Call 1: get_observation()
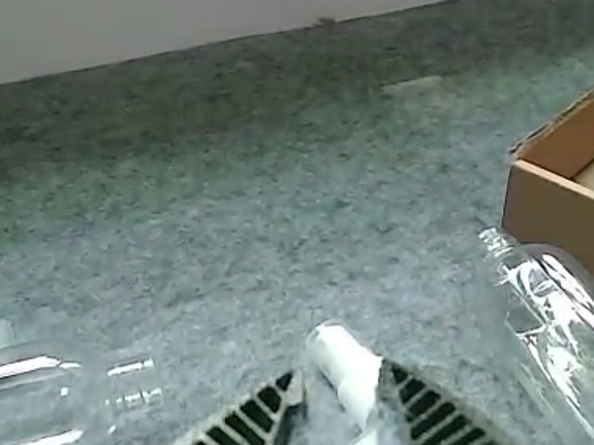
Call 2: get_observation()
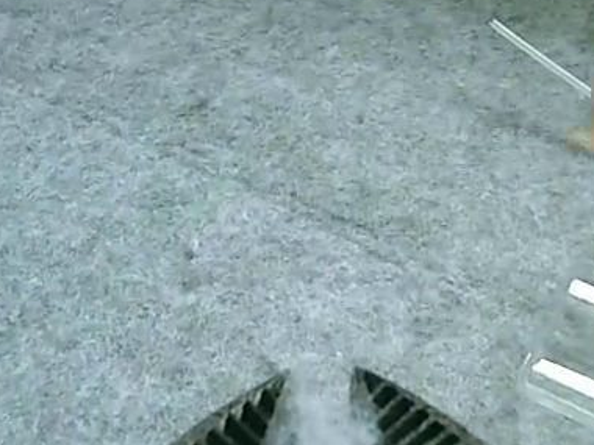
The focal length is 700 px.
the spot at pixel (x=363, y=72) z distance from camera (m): 0.299
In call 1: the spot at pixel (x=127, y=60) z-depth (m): 0.450
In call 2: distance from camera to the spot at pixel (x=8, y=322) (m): 0.232
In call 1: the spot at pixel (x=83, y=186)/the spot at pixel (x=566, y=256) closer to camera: spot at pixel (x=566, y=256)
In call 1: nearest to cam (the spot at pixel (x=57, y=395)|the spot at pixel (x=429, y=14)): spot at pixel (x=57, y=395)
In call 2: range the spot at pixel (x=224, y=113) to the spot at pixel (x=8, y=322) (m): 0.114
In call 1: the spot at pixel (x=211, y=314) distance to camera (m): 0.278
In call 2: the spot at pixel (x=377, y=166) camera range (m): 0.265
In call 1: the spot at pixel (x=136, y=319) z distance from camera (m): 0.278
